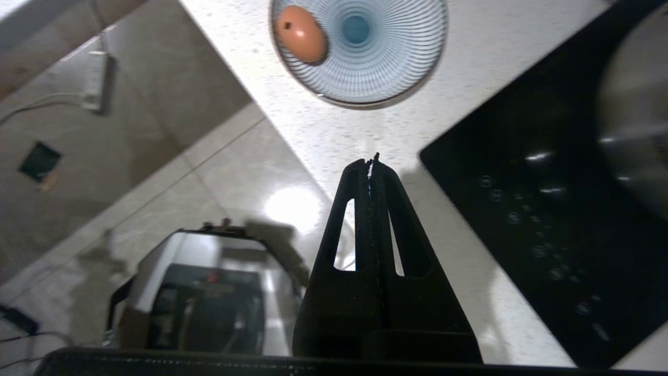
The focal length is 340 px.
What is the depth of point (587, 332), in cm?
36.2
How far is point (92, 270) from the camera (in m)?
1.17
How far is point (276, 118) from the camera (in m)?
0.37
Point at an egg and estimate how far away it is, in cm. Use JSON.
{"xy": [298, 29], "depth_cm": 32.3}
